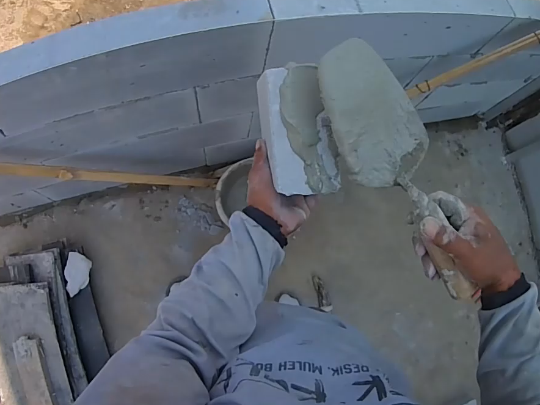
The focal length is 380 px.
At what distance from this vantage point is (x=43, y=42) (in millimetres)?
527

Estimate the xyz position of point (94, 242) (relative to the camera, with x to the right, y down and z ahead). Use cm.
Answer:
(-66.8, 15.5, 131.4)

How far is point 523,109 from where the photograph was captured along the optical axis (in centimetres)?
145.6

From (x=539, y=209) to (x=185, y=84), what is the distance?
1605 mm

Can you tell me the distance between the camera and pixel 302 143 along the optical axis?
1.343ft

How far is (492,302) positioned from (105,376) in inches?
14.97

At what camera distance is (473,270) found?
12.96 inches

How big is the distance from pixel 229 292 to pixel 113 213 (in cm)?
107.1

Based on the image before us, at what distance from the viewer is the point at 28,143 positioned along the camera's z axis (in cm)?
76.7

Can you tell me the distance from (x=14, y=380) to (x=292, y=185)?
118.2 cm

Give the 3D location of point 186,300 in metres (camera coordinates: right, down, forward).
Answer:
(-0.087, 0.102, 0.375)

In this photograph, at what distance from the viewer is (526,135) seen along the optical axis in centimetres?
145.5

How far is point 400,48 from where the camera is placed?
0.797 meters

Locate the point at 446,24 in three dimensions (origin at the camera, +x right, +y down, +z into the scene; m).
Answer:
(0.391, -0.400, 0.710)

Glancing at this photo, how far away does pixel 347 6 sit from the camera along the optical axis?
619mm

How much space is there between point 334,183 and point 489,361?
0.905 feet

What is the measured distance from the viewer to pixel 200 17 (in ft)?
1.906

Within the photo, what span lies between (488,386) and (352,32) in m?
0.674
